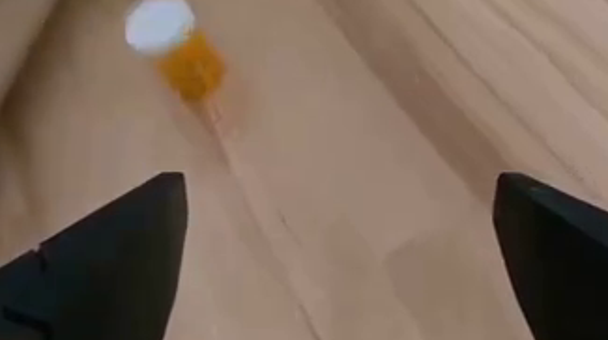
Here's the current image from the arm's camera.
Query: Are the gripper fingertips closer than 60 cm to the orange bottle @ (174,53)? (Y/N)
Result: Y
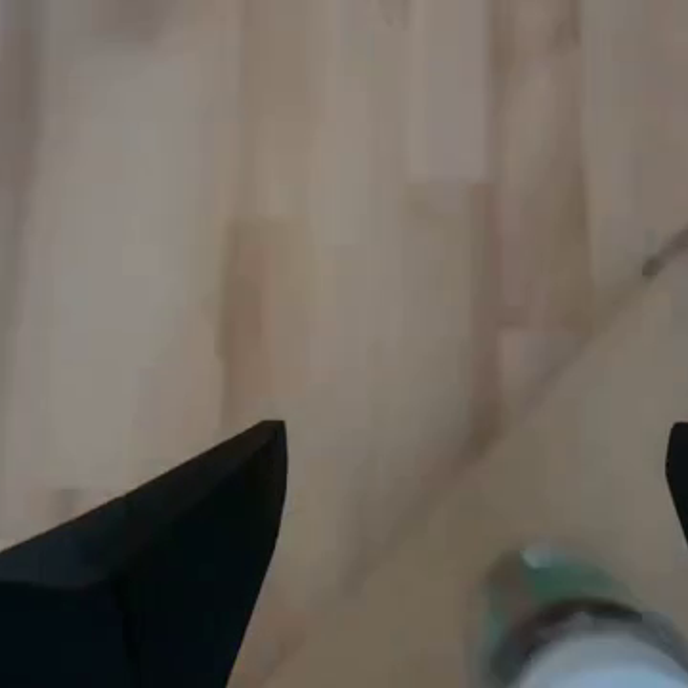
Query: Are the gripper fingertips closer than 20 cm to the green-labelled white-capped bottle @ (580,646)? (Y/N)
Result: Y
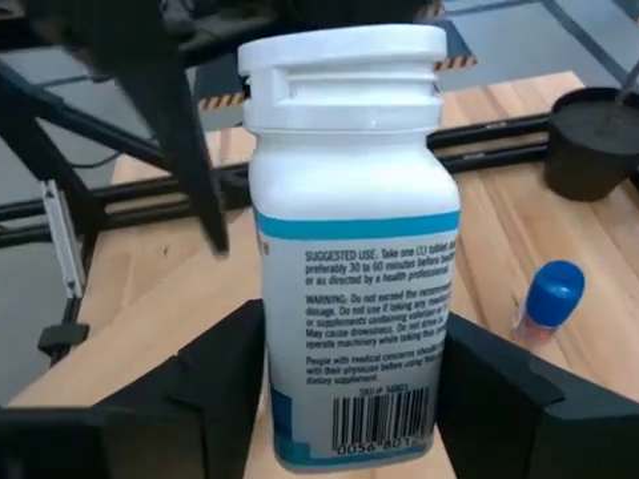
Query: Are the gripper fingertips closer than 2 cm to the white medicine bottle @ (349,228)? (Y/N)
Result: N
